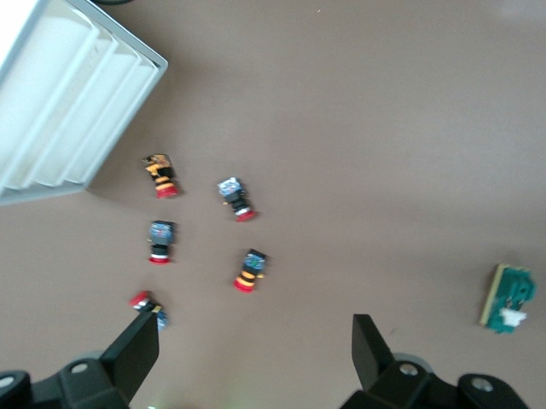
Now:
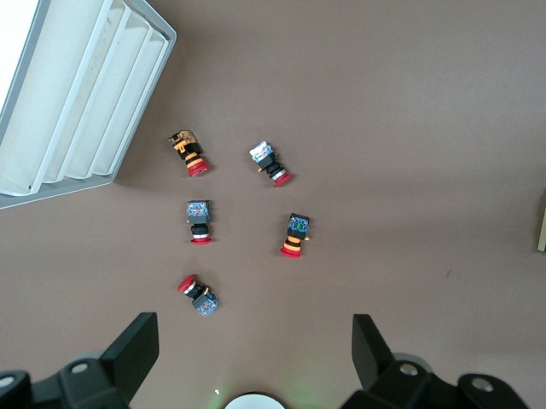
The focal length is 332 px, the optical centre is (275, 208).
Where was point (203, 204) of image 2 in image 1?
[167, 227]
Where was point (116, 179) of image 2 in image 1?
[88, 187]
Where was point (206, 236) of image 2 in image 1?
[165, 257]
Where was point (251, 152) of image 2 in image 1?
[220, 185]
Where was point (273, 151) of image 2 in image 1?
[241, 188]
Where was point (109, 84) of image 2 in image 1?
[90, 104]
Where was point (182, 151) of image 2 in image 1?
[153, 173]
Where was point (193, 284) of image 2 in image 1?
[145, 300]
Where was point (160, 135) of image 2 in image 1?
[137, 154]
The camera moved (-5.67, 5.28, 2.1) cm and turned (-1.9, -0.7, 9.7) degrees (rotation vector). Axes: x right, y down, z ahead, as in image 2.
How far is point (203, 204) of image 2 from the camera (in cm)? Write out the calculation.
Match in image 1: (167, 227)
Lens distortion: small
Corrected for the turn = (167, 227) rotated by (1.9, 0.7, -9.7) degrees = (175, 233)
Parallax in y = 233 - 204 = 29 px
Pixels from centre = 233 - 208 = 25 px
Depth = (focal length · move down - pixels from centre · move ahead) / parallax = (332 · 5.28 - 25 · 2.1) / 29 = (1752.96 - 52.5) / 29 = 1700.46 / 29 = 58.6 cm
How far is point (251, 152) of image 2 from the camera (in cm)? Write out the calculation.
Match in image 1: (220, 185)
Lens distortion: small
Corrected for the turn = (220, 185) rotated by (1.9, 0.7, -9.7) degrees = (220, 183)
Parallax in x = 220 - 251 = -31 px
Pixels from centre = 220 - 275 = -55 px
Depth = (focal length · move right - pixels from centre · move ahead) / parallax = (332 · (-5.67) - (-55) · 2.1) / (-31) = (-1882.44 - (-115.5)) / (-31) = -1766.94 / (-31) = 57.0 cm
